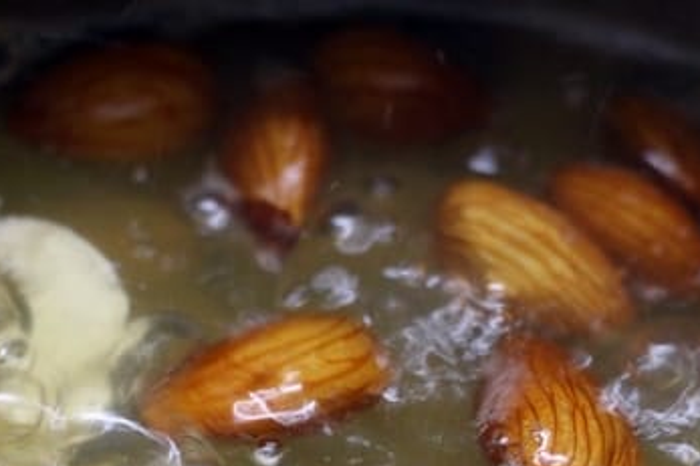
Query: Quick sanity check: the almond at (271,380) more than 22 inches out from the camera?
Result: No.
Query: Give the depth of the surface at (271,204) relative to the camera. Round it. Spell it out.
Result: Eleven inches.
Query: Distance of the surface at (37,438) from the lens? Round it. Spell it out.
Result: Eleven inches.
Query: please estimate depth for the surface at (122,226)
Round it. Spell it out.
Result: Eleven inches.
